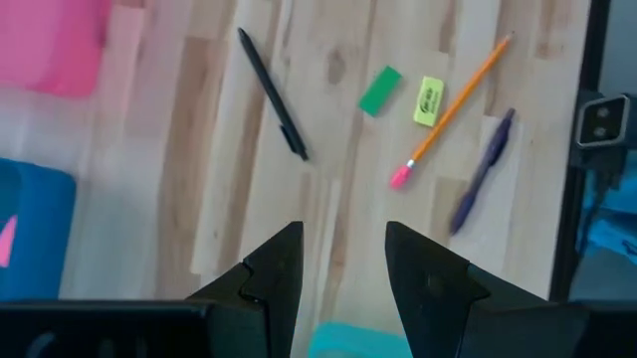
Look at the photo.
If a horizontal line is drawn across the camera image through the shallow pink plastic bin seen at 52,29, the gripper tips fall below it.
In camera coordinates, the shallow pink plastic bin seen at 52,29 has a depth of 31.2cm.
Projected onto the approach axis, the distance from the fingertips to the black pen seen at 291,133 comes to 21.5cm.
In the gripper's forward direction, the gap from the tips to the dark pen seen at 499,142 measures 22.0cm.
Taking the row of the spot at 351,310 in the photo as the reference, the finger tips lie above it.
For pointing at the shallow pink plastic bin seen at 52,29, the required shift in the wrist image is up.
